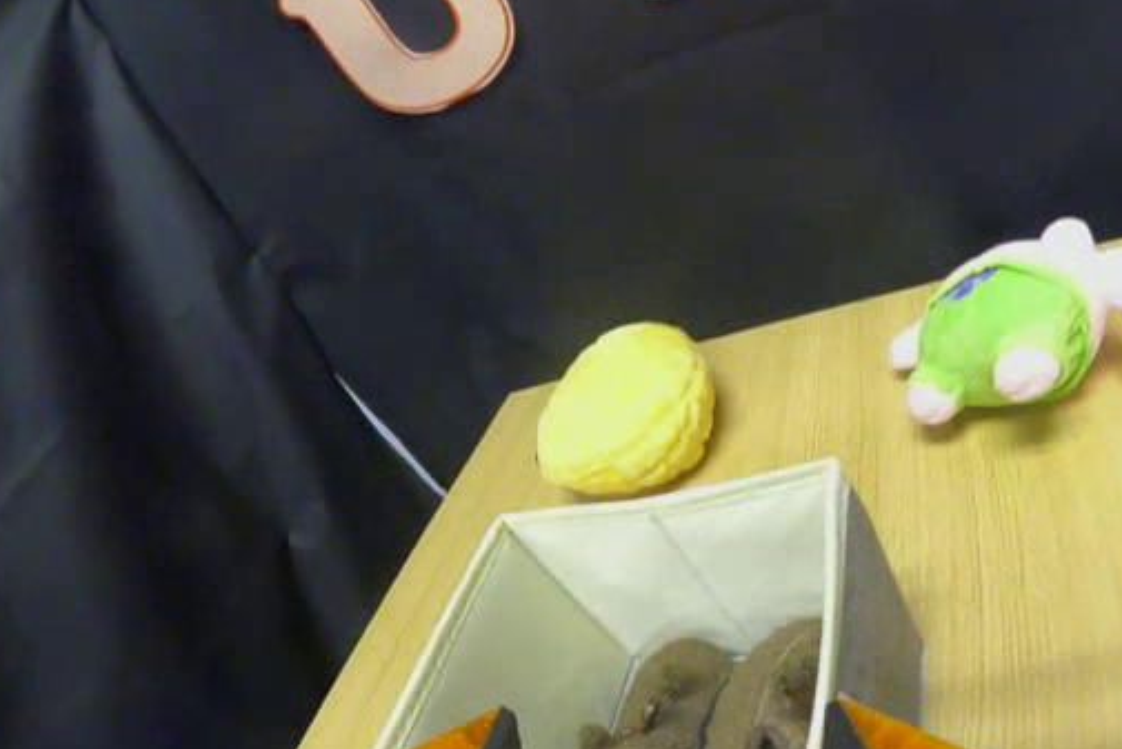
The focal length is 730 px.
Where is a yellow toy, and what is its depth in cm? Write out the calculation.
Location: (629, 414)
Edge pixels: (545, 408), (714, 408)
Apparent size = 714 - 545 = 169 px
Physical size: about 14.7 cm
Depth = focal length * physical size / apparent size = 730 * 14.7 / 169 = 63.5 cm
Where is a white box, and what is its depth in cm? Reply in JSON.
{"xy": [738, 558], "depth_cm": 34.2}
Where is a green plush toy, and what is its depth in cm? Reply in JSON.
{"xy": [994, 347], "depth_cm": 42.1}
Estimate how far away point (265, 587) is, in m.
0.86
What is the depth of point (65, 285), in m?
0.70
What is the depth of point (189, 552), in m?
0.79
